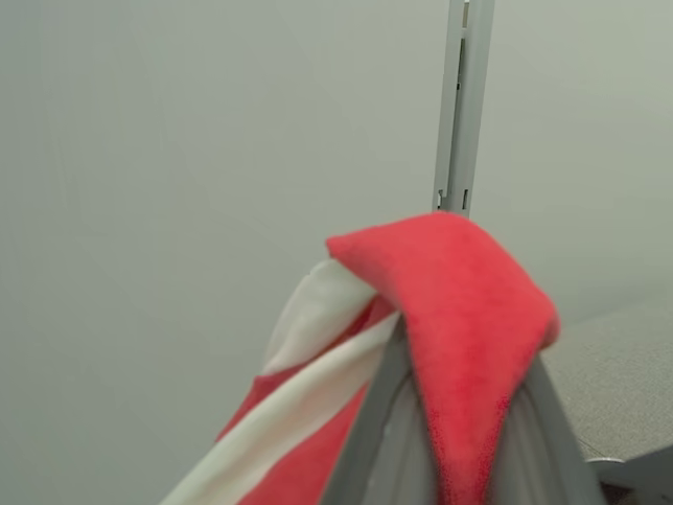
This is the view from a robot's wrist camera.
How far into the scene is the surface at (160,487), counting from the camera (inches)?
31.8 inches or so.

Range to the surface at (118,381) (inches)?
Maybe 29.2 inches.

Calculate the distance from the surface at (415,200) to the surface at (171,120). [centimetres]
roughly 39.6 centimetres

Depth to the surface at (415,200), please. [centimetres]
The depth is 86.1 centimetres.

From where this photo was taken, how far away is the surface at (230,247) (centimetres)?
Roughly 74.4 centimetres.

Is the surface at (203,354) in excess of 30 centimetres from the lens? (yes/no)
yes

